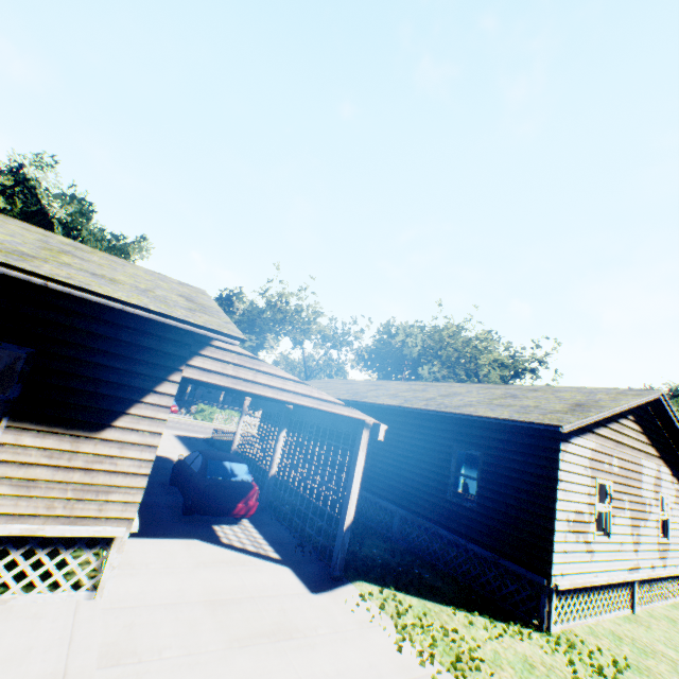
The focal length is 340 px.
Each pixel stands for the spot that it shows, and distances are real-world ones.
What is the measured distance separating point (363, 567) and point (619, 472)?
26.6ft

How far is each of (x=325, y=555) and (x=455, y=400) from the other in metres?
6.38

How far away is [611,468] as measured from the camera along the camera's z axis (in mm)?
9953

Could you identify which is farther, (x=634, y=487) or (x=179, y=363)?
(x=634, y=487)

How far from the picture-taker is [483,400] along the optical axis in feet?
37.5

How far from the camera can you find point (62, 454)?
17.4ft

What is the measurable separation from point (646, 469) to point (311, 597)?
38.8ft

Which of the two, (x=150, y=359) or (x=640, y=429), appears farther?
(x=640, y=429)

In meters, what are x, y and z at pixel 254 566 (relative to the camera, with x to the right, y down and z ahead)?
(-1.93, 5.12, 7.68)

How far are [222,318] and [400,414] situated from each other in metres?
8.71

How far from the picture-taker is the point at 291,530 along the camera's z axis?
33.2 ft

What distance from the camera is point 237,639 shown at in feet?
17.1

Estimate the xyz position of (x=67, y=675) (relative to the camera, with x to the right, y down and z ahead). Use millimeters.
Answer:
(-3200, 3949, 3992)

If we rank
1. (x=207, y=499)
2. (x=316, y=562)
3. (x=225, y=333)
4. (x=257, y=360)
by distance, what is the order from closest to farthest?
(x=225, y=333)
(x=257, y=360)
(x=316, y=562)
(x=207, y=499)

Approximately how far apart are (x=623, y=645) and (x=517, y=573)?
258cm

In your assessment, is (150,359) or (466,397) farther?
(466,397)

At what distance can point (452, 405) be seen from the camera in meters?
10.8

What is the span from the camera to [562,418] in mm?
7965

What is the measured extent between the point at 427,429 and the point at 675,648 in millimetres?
7703

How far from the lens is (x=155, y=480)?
12.6 metres

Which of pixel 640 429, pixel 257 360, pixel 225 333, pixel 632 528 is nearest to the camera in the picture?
pixel 225 333

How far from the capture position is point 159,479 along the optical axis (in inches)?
505

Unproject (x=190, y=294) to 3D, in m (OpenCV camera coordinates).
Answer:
(-3.85, -1.16, 8.76)
